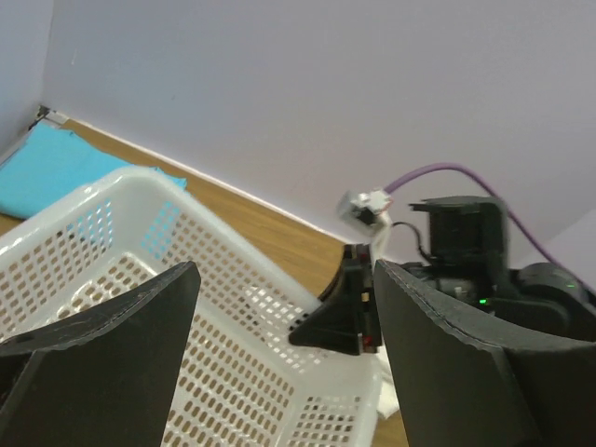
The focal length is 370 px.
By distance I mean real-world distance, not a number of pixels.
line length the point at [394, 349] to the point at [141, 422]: 7.9cm.
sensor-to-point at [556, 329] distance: 28.4cm.
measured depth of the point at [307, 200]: 85.5cm.
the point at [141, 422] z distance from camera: 9.6cm.
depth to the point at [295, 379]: 45.8cm.
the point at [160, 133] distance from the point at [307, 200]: 34.7cm.
